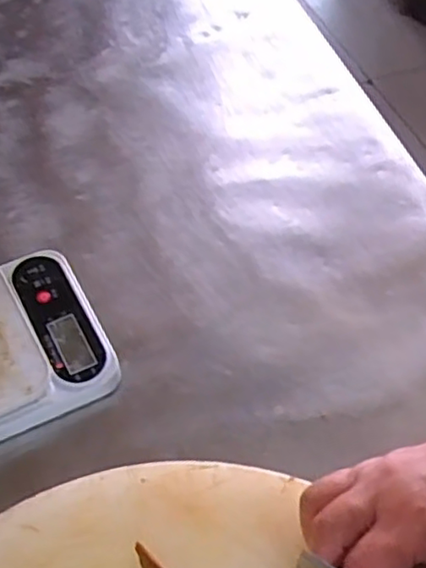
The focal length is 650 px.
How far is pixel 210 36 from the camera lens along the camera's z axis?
80.4cm

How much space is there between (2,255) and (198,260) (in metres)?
0.179

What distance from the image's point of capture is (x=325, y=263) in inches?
23.13

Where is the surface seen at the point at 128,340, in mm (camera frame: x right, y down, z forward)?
(-69, 47, 534)

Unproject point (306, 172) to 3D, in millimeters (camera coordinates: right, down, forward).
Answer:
(89, -104, 662)

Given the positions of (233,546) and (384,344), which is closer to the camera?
(233,546)

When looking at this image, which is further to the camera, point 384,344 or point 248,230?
point 248,230

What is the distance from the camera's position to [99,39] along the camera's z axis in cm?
79.7

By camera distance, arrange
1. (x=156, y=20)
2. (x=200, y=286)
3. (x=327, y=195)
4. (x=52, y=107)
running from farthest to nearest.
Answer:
(x=156, y=20) > (x=52, y=107) > (x=327, y=195) > (x=200, y=286)

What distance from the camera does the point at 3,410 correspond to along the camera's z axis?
45.9 centimetres

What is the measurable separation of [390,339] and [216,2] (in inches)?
19.47

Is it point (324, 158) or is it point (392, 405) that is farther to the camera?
point (324, 158)

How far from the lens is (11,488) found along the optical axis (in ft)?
1.495

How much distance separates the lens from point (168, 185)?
65.0 centimetres

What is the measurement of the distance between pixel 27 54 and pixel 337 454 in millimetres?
572

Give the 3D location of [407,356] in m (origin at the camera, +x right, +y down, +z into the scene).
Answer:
(0.156, 0.060, 0.531)

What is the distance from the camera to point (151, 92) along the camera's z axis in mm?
734

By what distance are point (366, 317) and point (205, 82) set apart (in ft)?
1.114

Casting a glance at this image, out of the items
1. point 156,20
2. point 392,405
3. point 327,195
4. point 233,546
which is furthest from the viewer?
point 156,20

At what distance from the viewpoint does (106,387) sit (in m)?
0.496

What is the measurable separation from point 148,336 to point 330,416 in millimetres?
161

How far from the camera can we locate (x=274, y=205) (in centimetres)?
63.4

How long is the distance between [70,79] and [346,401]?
466 mm
